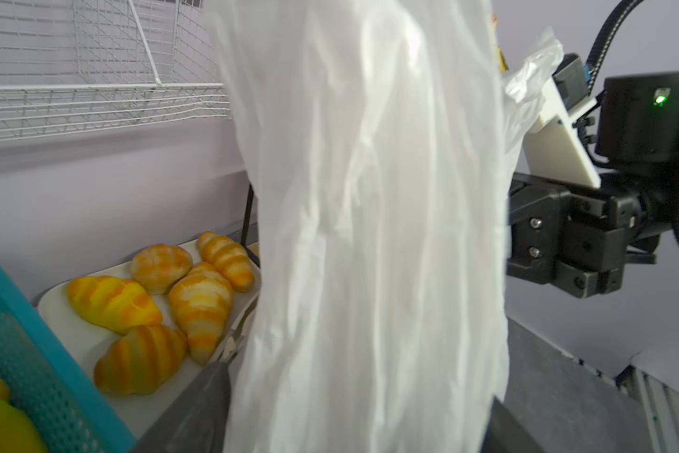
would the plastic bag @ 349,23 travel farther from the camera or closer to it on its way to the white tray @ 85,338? farther
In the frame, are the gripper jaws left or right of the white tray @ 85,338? right
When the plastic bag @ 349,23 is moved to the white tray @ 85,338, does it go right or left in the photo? left
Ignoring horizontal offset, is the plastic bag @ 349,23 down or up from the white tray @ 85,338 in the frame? up
